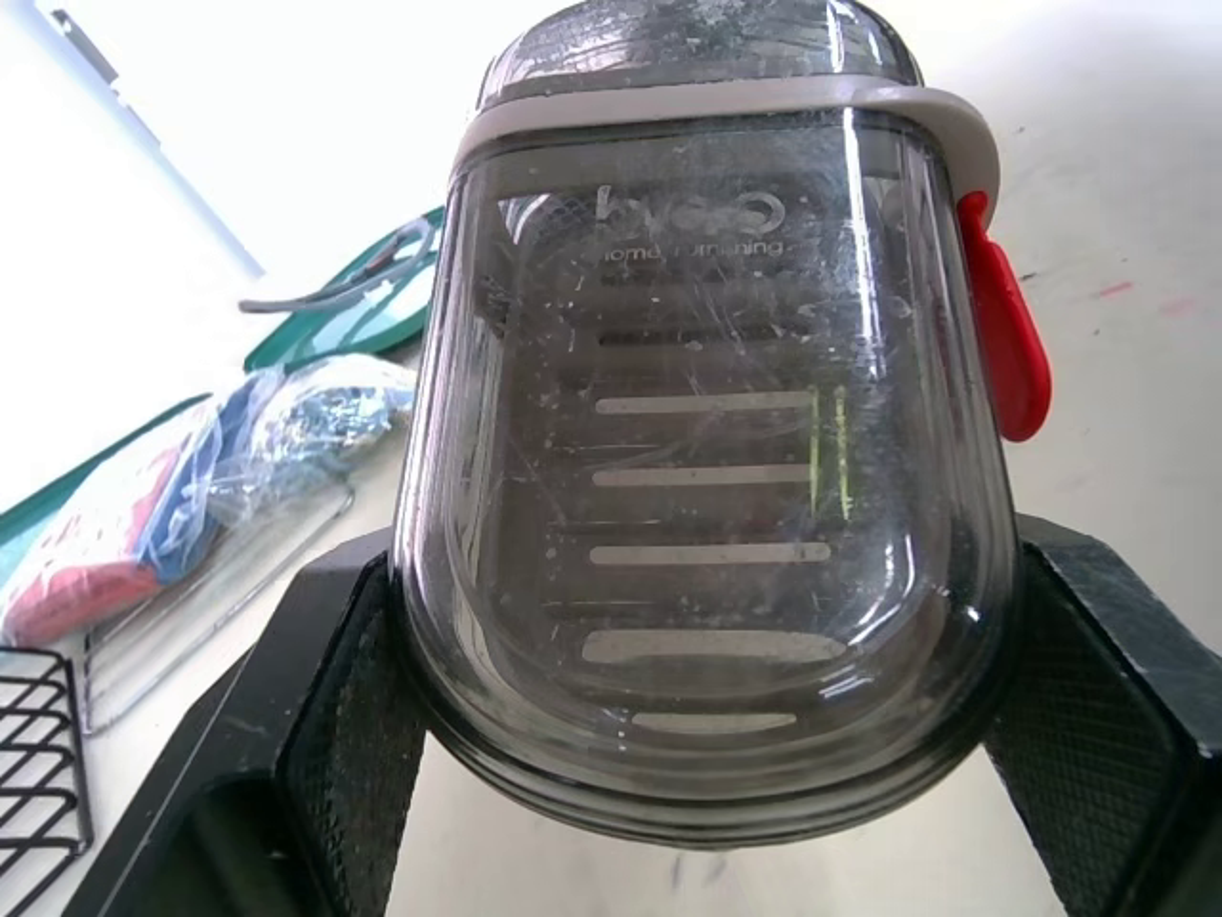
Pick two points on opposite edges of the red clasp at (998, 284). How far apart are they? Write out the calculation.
Physical span ≈ 3.2 cm
Edge pixels: (978, 191), (1032, 435)
Span in pixels = √((1032 - 978)² + (435 - 191)²) = 250 px
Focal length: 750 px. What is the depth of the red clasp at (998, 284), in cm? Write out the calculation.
Distance = focal length · physical span / span in pixels = 750 · 3.2 / 250 = 9.6 cm
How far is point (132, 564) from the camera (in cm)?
36.0
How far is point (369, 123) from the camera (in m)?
0.838
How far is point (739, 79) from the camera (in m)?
0.093
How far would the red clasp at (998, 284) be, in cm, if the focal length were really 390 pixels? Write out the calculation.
Distance = focal length · physical span / span in pixels = 390 · 3.2 / 250 = 5.0 cm
